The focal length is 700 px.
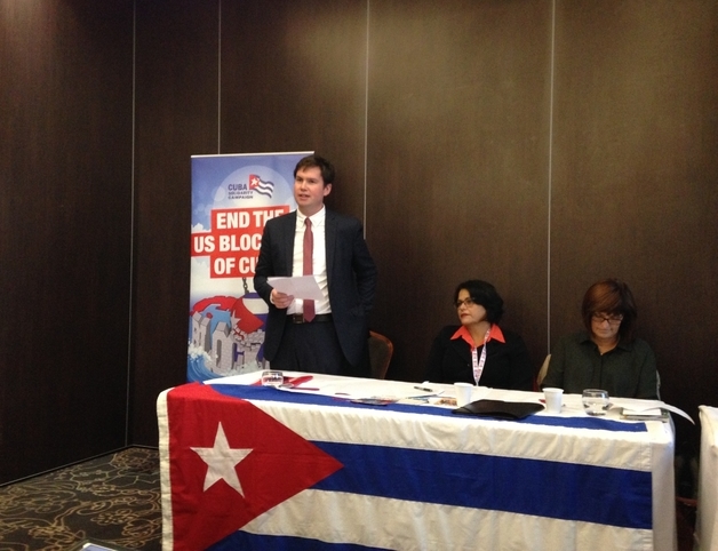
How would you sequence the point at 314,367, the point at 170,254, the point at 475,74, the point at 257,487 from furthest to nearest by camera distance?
1. the point at 170,254
2. the point at 475,74
3. the point at 314,367
4. the point at 257,487

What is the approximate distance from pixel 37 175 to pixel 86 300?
0.80 metres

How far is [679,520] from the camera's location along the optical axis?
2654mm

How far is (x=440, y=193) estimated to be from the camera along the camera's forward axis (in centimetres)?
382

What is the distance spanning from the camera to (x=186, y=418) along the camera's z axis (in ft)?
8.08

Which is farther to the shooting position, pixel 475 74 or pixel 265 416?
pixel 475 74

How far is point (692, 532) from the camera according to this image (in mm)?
2570

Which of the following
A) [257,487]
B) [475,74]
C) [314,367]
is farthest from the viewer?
[475,74]

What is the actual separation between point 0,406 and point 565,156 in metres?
3.23

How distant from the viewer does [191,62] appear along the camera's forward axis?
14.6 ft

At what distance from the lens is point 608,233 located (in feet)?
11.4

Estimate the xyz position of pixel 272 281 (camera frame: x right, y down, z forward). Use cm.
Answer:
(-35, 3, 286)

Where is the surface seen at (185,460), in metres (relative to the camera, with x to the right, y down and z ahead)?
(-0.61, 0.65, 2.46)

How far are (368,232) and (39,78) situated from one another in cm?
203

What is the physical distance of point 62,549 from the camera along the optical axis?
9.16 ft

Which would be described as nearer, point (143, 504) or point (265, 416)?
point (265, 416)

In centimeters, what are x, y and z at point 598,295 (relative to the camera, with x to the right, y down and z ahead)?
(104, 9, 301)

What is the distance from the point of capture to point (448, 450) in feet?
6.75

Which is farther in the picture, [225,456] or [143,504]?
[143,504]

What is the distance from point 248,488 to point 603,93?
8.38 feet

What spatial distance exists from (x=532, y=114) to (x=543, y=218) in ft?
1.79

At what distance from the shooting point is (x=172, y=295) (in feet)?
14.7

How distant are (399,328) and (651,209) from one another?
4.73 ft
